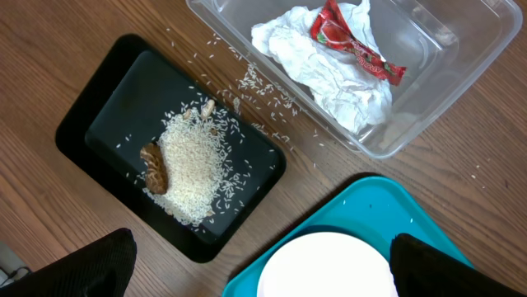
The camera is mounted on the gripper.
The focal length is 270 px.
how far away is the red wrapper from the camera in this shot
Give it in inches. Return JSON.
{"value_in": 12}
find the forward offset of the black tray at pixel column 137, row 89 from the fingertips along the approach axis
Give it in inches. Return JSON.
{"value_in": 12}
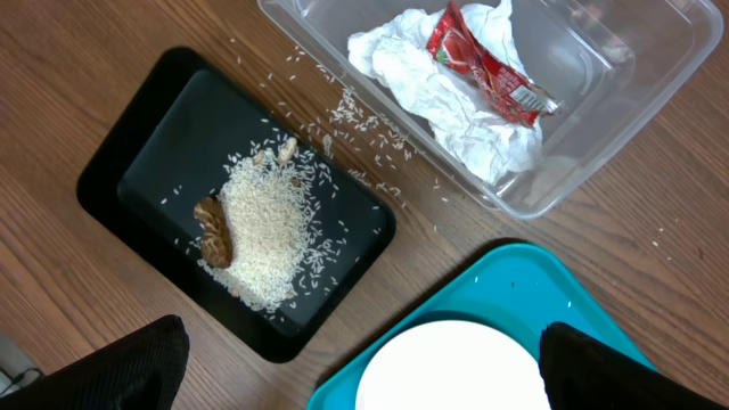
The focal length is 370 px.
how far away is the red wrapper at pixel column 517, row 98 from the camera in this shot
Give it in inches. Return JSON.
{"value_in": 12}
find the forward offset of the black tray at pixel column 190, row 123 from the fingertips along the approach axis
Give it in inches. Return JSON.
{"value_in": 12}
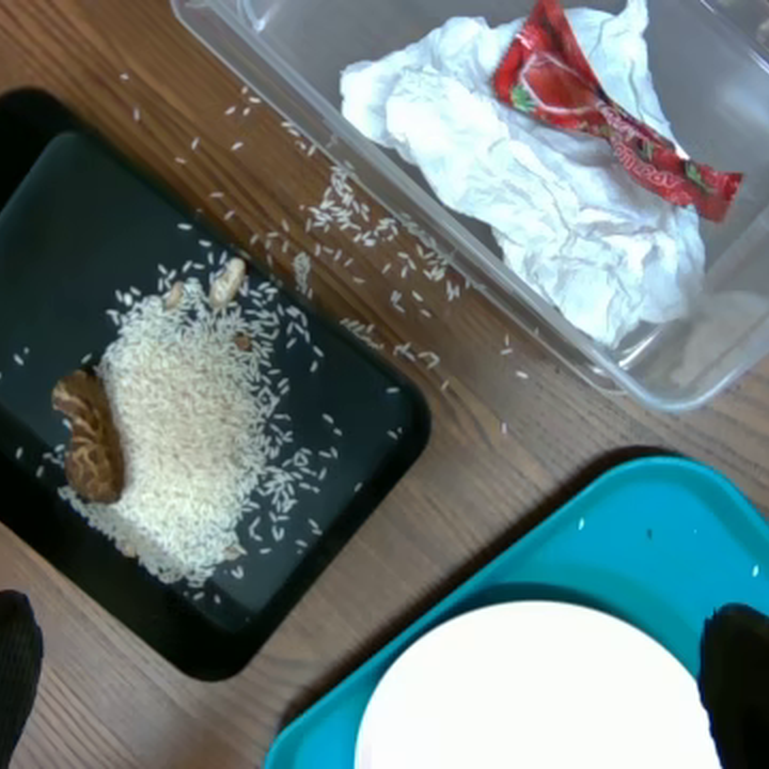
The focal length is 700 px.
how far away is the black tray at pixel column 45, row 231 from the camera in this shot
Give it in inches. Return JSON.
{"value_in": 15}
